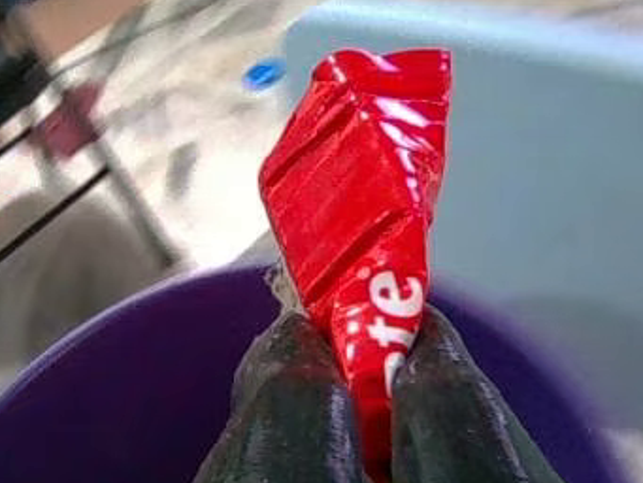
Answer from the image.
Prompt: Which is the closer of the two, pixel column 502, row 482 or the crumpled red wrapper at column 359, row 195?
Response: Pixel column 502, row 482, I think.

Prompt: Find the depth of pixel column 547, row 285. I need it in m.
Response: It's 0.384 meters away.

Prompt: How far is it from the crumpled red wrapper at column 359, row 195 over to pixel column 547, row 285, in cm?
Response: I get 31.1 centimeters.

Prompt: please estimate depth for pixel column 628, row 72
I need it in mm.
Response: Approximately 307 millimeters.

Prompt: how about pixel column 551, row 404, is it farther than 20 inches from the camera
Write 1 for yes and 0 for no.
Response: 0

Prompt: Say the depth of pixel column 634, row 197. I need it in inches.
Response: It's about 12.9 inches away.

